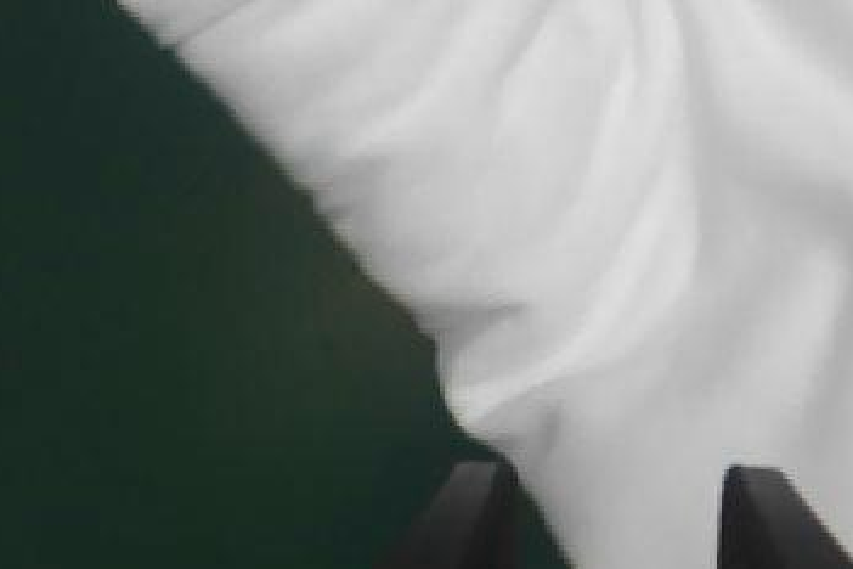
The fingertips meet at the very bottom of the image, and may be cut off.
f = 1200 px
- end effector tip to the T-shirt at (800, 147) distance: 15.0 centimeters
